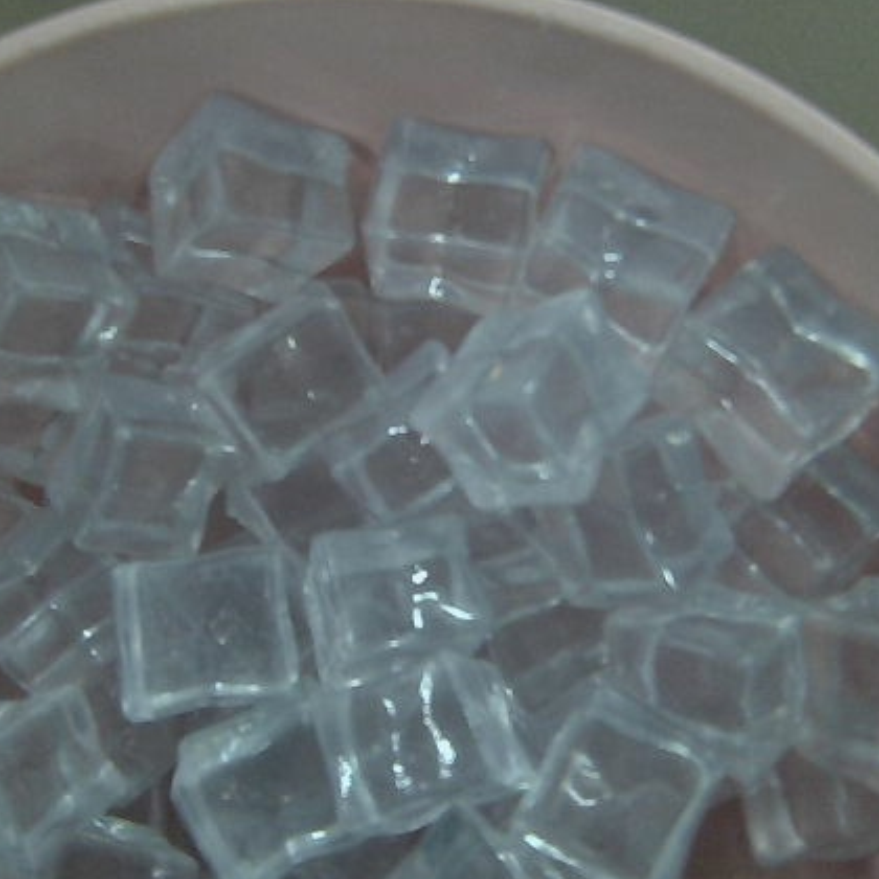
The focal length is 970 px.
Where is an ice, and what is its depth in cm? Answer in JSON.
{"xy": [451, 218], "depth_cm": 14.3}
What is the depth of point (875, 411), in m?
0.14
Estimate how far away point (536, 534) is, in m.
0.15
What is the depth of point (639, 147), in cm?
13.5
